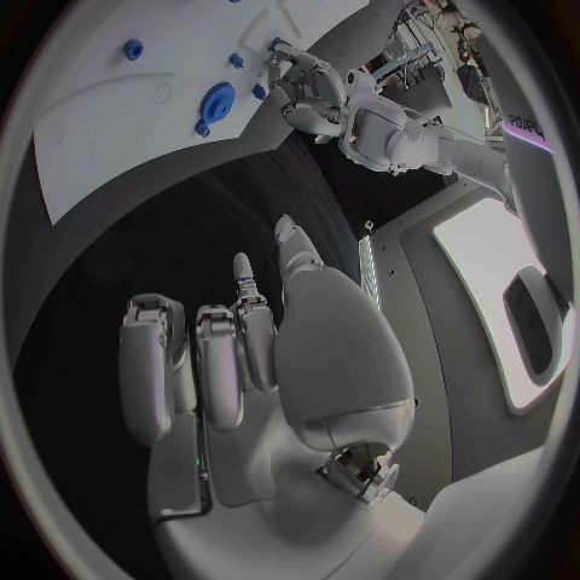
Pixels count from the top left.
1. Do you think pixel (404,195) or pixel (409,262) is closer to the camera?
Pixel (409,262).
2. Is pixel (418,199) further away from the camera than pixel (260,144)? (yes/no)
Yes.
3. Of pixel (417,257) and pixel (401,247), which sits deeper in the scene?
Pixel (401,247).
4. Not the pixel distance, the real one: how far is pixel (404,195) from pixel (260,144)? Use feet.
9.1 ft.
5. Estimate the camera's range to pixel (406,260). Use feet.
5.8 ft.
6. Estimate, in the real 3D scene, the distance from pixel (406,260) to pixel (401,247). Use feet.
0.9 ft.
